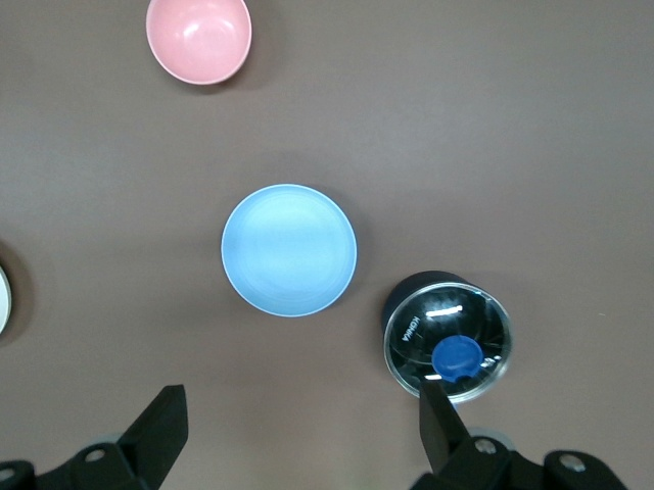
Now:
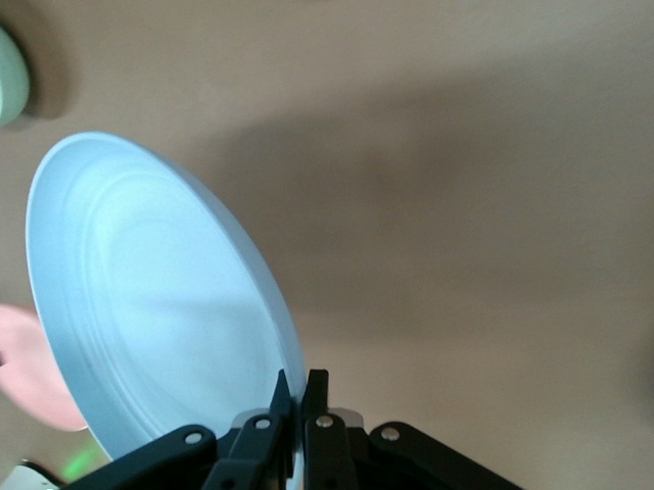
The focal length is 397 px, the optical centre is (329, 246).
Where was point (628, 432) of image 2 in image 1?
[368, 373]
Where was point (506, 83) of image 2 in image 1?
[291, 152]
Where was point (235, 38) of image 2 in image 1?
[135, 102]
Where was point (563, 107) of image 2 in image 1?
[319, 168]
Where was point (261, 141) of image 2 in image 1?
[142, 168]
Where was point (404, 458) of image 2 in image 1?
on the gripper
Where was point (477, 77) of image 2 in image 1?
[277, 147]
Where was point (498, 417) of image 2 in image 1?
[293, 374]
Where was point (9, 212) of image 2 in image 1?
out of view
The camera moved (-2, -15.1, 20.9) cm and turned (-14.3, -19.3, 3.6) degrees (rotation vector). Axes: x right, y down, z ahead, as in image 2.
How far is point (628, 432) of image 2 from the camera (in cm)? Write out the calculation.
Match in image 1: (368, 373)
Lens distortion: small
Without the rotation = (368, 373) rotated by (14.3, 19.3, -3.6) degrees = (514, 269)
Shift in y = 269 - 432 = -163 px
Pixels from centre = 269 - 246 = 23 px
Depth = (focal length × move down - pixels from centre × move ahead) / shift = (397 × (-15.1) - 23 × 20.9) / (-163) = (-5994.7 - 480.7) / (-163) = -6475.4 / (-163) = 39.7 cm
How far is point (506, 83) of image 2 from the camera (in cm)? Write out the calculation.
Match in image 1: (291, 152)
Lens distortion: small
Without the rotation = (291, 152) rotated by (14.3, 19.3, -3.6) degrees = (420, 32)
Shift in x = 420 - 506 = -86 px
Pixels from centre = 420 - 329 = 91 px
Depth = (focal length × move right - pixels from centre × move ahead) / shift = (397 × (-2) - 91 × 20.9) / (-86) = (-794 - 1901.9) / (-86) = -2695.9 / (-86) = 31.3 cm
